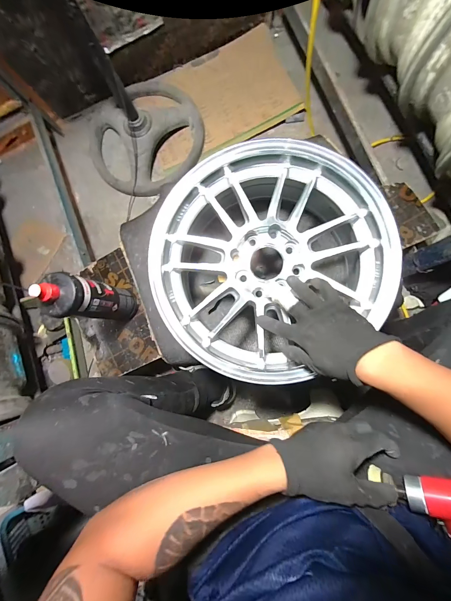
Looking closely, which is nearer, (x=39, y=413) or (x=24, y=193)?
(x=39, y=413)

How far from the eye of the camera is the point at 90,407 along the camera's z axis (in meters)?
0.35

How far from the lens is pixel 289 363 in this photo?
17.51 inches

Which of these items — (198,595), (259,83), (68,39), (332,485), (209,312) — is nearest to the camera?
(332,485)

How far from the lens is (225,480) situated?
305mm

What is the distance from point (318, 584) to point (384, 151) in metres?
1.04

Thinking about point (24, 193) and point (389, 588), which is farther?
point (24, 193)

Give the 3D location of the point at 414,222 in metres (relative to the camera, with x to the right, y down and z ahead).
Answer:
(0.442, -0.183, 0.588)

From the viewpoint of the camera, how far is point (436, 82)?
494mm

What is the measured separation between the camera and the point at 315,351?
0.34 meters

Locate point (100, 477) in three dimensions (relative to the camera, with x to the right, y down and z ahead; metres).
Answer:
(-0.160, 0.226, 0.320)

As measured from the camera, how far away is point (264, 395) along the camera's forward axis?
2.447ft

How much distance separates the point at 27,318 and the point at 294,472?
932mm

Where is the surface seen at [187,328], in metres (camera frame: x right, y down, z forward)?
(-0.069, 0.050, 0.454)

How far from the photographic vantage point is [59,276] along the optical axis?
0.44m

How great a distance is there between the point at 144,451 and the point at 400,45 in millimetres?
919

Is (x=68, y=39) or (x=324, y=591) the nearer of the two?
(x=324, y=591)

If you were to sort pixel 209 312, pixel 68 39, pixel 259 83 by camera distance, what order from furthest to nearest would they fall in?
1. pixel 259 83
2. pixel 68 39
3. pixel 209 312

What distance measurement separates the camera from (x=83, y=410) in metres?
0.34

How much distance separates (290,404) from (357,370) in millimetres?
496

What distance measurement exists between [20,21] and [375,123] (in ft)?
3.46

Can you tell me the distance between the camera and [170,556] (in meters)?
0.27

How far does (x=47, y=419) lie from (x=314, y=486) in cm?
34.1
